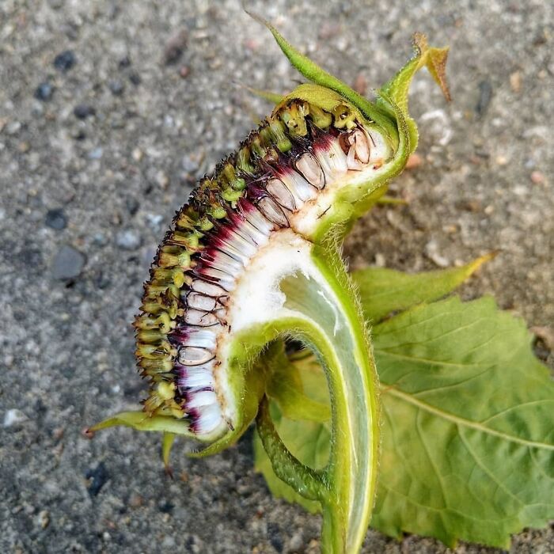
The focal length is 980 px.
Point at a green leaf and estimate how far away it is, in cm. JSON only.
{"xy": [407, 286], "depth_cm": 27.4}
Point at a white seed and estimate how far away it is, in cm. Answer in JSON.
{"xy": [237, 244], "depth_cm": 23.9}
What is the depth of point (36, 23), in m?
0.316
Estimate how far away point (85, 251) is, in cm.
31.1
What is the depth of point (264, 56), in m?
0.316
